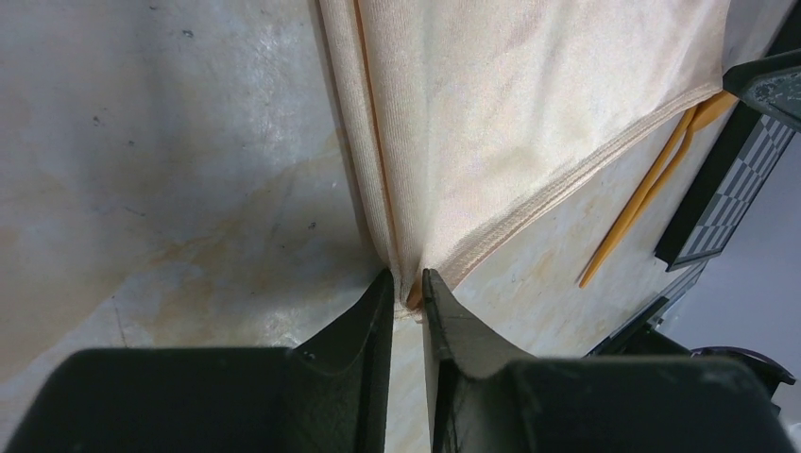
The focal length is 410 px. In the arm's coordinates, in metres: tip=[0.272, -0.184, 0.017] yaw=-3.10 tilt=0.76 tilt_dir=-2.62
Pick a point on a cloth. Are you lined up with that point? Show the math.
Cloth: at (502, 92)
Going straight down, the gripper lands at: (406, 278)
Offset right in the image: about 0.044 m
Offset up in the image: about 0.060 m
Image right, in the arm's axes = (cos(yaw), sin(yaw)) = (cos(-3.10), sin(-3.10)) = (-0.999, -0.042)
Image up, in the arm's axes = (-sin(yaw), cos(yaw)) = (0.042, -0.999)
Move = offset right * image right + offset up * image up = 0.044 * (-0.999, -0.042) + 0.060 * (0.042, -0.999) = (-0.041, -0.062) m
New position = tip + move = (0.272, -0.184) + (-0.041, -0.062) = (0.231, -0.246) m
Length of the move = sqrt((-0.041)^2 + (-0.062)^2) = 0.074 m
Lined up (within 0.02 m)? 0.074 >= 0.02, so no
